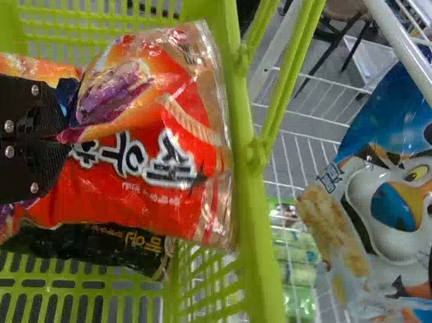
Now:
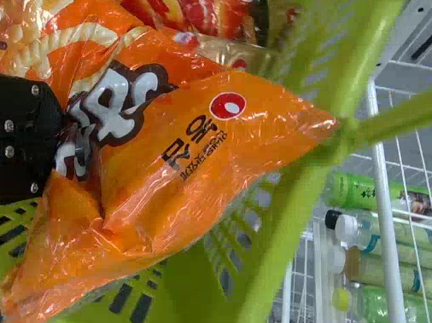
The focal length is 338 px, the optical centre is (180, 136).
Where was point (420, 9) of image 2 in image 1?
[265, 70]
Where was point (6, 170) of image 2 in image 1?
on the gripper
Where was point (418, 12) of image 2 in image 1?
[264, 72]
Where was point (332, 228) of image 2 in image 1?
hidden
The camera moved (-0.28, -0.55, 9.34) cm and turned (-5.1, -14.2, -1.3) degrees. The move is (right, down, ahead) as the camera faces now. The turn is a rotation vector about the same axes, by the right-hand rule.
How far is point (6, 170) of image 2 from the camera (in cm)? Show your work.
In image 1: it moves with the camera, so can't triangulate
Depth ≈ 13.5 cm
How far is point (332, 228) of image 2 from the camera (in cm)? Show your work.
In image 1: hidden, so can't triangulate
Depth ≈ 59.0 cm
